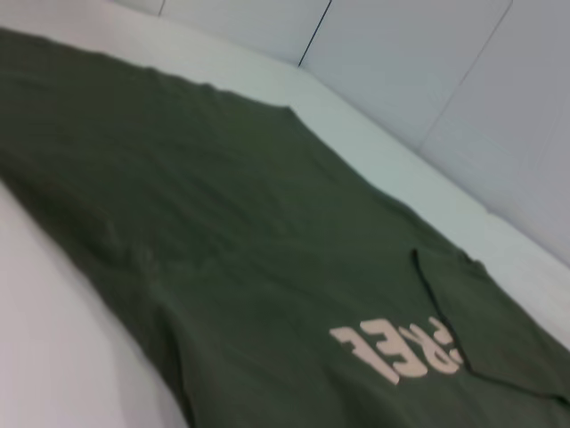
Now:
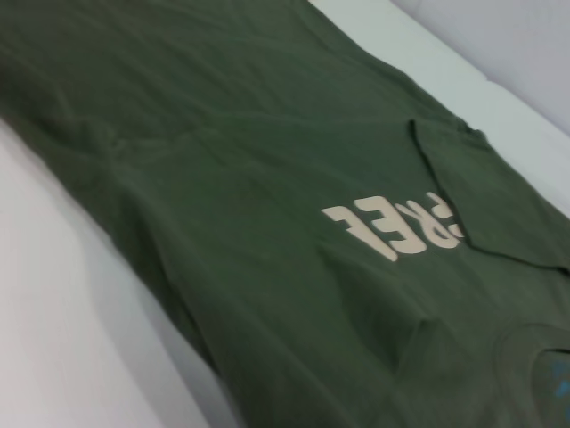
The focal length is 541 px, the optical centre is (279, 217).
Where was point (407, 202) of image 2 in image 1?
[410, 326]
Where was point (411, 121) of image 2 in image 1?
[414, 250]
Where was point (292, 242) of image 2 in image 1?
[302, 360]
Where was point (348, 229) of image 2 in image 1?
[354, 350]
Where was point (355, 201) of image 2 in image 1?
[361, 323]
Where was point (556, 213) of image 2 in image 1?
[554, 343]
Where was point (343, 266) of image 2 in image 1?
[348, 385]
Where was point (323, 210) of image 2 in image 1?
[331, 331]
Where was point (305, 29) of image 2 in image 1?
[318, 165]
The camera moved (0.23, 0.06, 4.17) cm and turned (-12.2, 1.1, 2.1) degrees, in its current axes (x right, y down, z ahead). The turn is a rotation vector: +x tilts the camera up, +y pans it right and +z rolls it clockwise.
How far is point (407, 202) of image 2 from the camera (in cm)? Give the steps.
Same point in image 1: (410, 326)
Lens distortion: small
Corrected for the turn = (410, 326) rotated by (12.2, -1.1, -2.1) degrees = (398, 205)
Shift in x = 398 - 407 = -9 px, too small to triangulate
Depth ≈ 41.5 cm
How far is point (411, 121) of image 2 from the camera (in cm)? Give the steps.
Same point in image 1: (414, 250)
Lens distortion: small
Corrected for the turn = (414, 250) rotated by (12.2, -1.1, -2.1) degrees = (403, 129)
Shift in x = 403 - 411 = -8 px, too small to triangulate
Depth ≈ 54.1 cm
